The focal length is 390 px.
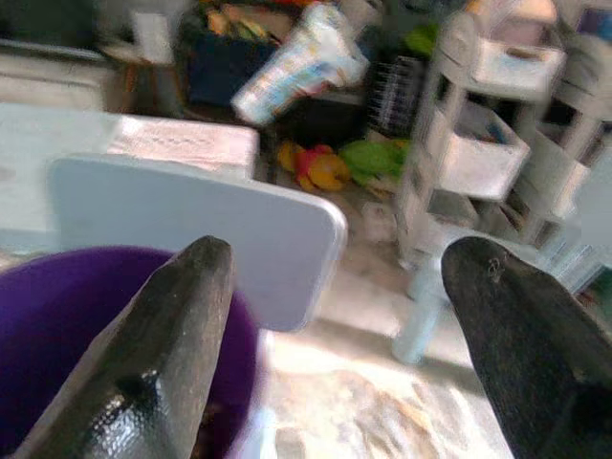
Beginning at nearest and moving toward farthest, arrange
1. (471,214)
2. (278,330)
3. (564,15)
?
(278,330)
(564,15)
(471,214)

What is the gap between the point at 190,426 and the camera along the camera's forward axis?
6.9 centimetres

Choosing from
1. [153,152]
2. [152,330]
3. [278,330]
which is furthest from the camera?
[153,152]

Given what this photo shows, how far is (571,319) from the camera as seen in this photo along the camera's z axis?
63mm

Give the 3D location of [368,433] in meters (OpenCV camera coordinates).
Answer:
(0.145, 0.478, 0.887)

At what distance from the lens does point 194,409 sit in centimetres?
7.0

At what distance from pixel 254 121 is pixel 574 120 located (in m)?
0.950

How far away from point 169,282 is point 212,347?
0.020 m

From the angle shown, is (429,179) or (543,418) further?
(429,179)

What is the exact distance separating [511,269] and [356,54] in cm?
118.8

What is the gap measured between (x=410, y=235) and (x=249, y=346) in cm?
100.5

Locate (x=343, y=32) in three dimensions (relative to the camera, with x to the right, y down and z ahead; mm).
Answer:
(112, -564, 1127)

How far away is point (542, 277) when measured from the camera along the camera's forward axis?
74 mm

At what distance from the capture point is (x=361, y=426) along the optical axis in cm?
89.7

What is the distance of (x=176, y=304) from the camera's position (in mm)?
66

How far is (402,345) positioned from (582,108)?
755mm

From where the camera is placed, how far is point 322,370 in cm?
100.1

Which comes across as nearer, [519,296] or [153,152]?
[519,296]

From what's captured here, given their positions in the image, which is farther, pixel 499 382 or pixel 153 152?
pixel 153 152

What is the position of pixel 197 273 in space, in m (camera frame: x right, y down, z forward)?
(-0.021, 0.009, 0.076)

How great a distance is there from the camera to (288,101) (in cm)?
122.8

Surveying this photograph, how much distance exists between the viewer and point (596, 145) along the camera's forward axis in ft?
3.298

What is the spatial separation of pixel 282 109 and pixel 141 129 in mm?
489
